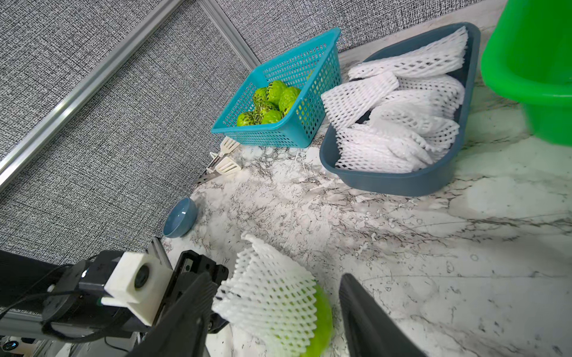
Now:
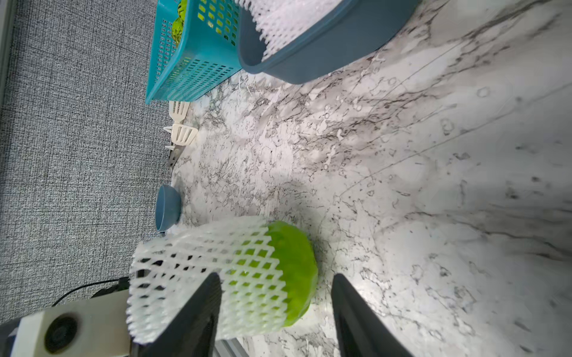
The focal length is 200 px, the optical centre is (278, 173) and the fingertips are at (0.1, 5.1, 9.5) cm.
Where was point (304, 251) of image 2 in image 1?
[328, 312]
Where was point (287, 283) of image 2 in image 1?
[317, 327]
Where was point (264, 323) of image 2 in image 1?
[290, 345]
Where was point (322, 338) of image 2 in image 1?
out of view
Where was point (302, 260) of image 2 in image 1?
[327, 318]
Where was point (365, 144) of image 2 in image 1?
[391, 252]
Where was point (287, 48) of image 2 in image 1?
[363, 174]
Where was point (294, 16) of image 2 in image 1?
[371, 156]
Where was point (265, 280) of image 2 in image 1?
[306, 316]
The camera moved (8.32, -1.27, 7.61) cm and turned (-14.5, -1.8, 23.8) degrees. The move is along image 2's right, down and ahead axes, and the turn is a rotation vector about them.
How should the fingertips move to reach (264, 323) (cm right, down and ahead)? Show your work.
Same point in image 1: (290, 345)
Lens distortion: small
With the camera's turn undone = (290, 345) rotated by (14.5, 1.8, -23.8) degrees = (343, 256)
Shift in x = 343 − 264 = 79 px
Pixels from centre = 343 − 278 = 65 px
Depth = (focal length × move right − pixels from centre × move ahead) / shift = (200 × 8.32 − 65 × 7.61) / 79 = (1664 − 494.65) / 79 = 1169.35 / 79 = 14.8 cm
Right of the camera ≈ -1.0 cm
Down from the camera ≈ 10.4 cm
Offset = (right, down, depth) − fingertips = (-1.0, 10.4, 14.8) − (0.1, 5.1, 9.5) = (-1.1, 5.3, 5.3) cm
Would the fingertips close on that exact spot? no
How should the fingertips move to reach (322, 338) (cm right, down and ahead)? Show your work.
Same point in image 1: out of view, so can't triangulate
Depth ≈ 17.9 cm
Right of the camera ≈ 4.0 cm
Down from the camera ≈ 13.9 cm
Offset = (right, down, depth) − fingertips = (4.0, 13.9, 17.9) − (0.1, 5.1, 9.5) = (3.9, 8.8, 8.4) cm
Would the fingertips close on that exact spot? no
